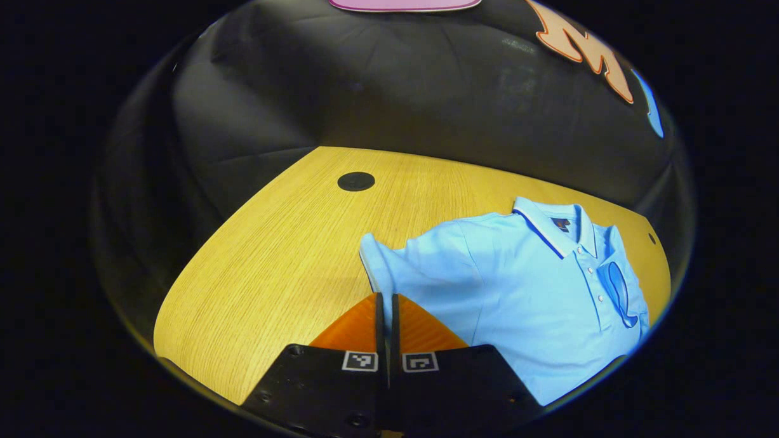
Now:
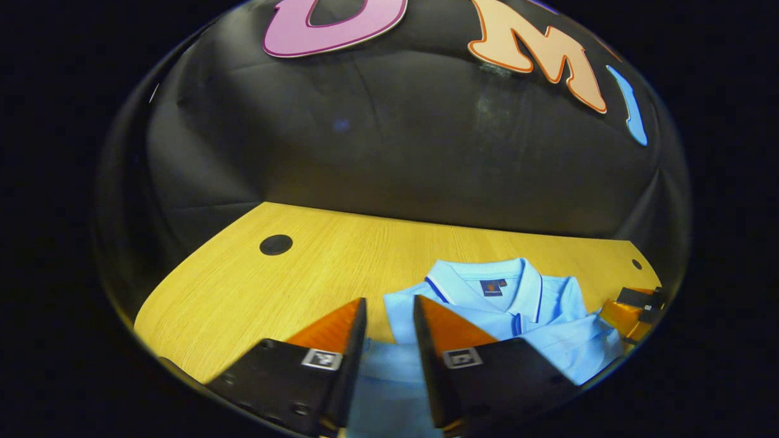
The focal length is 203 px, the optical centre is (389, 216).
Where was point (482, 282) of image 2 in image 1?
[552, 218]
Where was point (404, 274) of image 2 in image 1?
[493, 206]
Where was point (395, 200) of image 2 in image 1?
[469, 146]
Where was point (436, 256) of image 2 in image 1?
[511, 194]
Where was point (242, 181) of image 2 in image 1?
[295, 127]
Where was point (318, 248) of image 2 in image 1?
[405, 185]
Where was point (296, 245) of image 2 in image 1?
[379, 181]
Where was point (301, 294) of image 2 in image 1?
[410, 224]
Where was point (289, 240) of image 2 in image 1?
[369, 176]
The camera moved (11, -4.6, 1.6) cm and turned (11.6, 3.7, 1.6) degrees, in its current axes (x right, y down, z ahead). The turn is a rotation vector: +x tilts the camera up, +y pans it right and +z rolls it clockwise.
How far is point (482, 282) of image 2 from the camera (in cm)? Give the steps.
Same point in image 1: (552, 218)
Lens distortion: too large to triangulate
Depth by eye ≈ 22.4 cm
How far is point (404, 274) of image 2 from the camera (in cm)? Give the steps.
Same point in image 1: (493, 206)
Lens distortion: too large to triangulate
Depth by eye ≈ 24.6 cm
